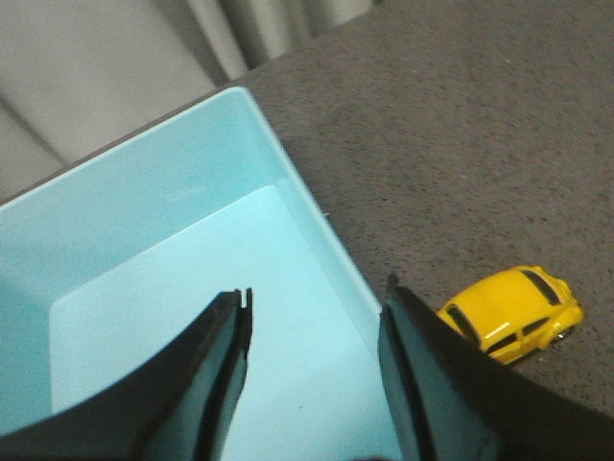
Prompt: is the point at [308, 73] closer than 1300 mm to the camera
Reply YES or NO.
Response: YES

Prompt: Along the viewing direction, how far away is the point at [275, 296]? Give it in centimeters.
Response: Roughly 34.6 cm

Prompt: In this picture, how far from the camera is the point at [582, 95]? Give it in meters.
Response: Roughly 0.383 m

